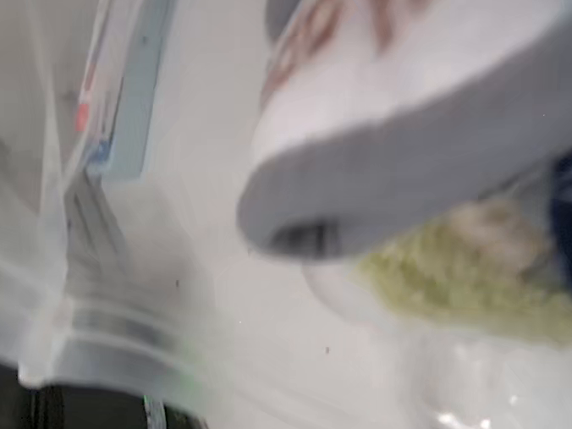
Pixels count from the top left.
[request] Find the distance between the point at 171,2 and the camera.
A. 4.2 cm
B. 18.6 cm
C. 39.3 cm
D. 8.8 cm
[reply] C
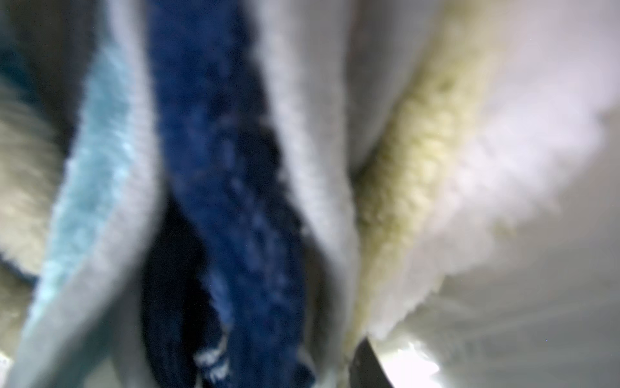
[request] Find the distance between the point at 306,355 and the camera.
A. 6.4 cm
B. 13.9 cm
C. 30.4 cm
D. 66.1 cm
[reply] A
